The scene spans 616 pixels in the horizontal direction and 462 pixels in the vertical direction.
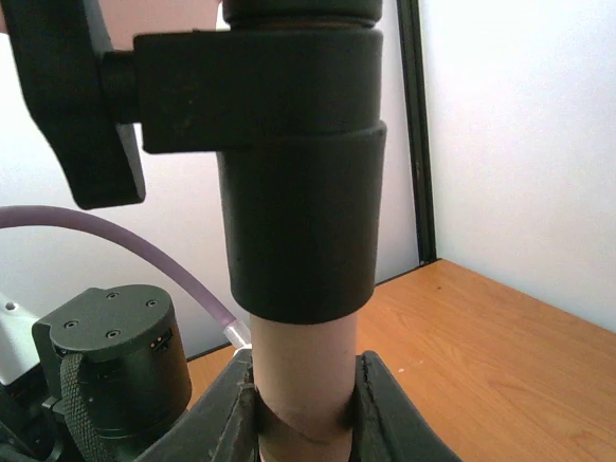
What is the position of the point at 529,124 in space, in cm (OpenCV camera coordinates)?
(33.6, -16.2, 62.6)

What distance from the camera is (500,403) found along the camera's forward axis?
1.677 ft

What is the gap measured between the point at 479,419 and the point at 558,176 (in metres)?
0.365

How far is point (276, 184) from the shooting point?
5.7 centimetres

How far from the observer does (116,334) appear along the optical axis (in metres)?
0.188

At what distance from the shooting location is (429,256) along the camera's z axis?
938 mm

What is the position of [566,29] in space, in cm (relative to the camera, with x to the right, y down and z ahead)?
(33.8, -26.4, 53.6)

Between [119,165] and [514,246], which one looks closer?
[119,165]

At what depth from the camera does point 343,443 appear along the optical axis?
2.65 inches

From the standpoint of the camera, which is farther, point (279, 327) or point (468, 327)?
point (468, 327)

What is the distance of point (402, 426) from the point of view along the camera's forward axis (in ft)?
0.210

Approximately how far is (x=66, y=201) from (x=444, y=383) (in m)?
0.602

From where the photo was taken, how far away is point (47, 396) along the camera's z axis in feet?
0.788

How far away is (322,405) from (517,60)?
68.5 cm

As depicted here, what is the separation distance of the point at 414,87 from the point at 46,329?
2.540ft

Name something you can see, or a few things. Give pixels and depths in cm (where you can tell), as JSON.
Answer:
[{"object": "black clamp collar", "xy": [302, 206], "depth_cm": 5.8}, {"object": "purple cable", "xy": [128, 240]}]

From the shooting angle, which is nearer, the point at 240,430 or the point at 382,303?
the point at 240,430

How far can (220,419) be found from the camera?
61mm
